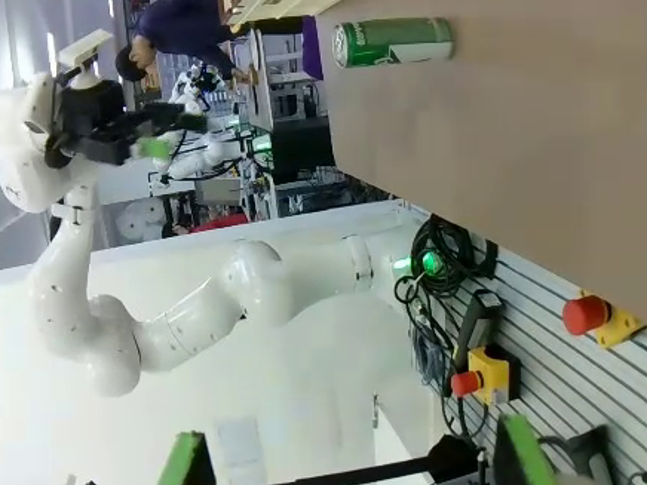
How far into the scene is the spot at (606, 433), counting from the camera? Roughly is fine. 2 feet
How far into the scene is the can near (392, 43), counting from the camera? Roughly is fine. 2 feet
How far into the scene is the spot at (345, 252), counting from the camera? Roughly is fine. 3 feet
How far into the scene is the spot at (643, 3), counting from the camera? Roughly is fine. 1 foot
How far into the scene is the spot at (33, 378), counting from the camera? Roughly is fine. 5 feet
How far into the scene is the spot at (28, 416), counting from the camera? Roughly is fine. 5 feet
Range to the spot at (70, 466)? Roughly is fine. 5 feet
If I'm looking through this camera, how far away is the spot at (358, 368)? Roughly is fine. 5 feet
